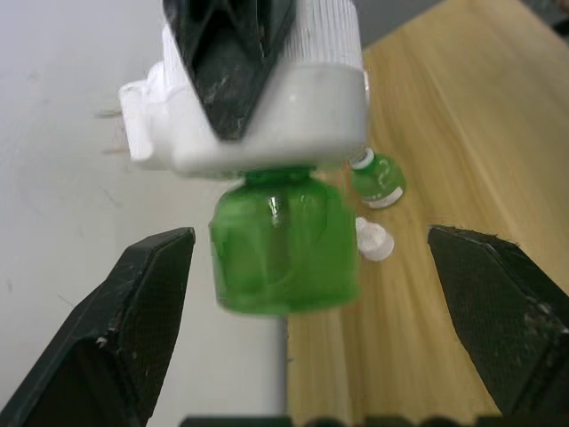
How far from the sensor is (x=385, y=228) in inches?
12.86

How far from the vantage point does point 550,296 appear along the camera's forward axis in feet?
0.21

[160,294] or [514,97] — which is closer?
[160,294]

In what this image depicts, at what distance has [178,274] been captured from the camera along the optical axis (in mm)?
86

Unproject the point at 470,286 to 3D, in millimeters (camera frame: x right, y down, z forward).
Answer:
(44, 18, 80)

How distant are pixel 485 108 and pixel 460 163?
2.58 inches

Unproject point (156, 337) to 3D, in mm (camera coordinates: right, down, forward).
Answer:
(-26, 27, 73)

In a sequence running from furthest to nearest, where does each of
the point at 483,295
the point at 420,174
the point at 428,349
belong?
the point at 420,174
the point at 428,349
the point at 483,295

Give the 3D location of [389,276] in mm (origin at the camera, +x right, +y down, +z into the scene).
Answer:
(92, 57, 296)

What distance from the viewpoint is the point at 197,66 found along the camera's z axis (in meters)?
0.07

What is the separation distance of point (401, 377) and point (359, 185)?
16.5 cm

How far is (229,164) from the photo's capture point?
8.4 centimetres

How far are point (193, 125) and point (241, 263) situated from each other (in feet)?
0.12

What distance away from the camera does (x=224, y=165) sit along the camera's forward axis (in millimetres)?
85

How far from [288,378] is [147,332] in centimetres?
27.4

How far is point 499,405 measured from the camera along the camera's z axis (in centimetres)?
7.1

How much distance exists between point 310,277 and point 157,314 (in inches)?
1.55

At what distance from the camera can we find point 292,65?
7.4 cm

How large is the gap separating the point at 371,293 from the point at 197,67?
266mm

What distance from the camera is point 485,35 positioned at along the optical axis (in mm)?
385

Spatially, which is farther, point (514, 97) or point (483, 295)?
point (514, 97)

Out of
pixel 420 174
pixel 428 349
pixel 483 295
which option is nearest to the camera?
pixel 483 295
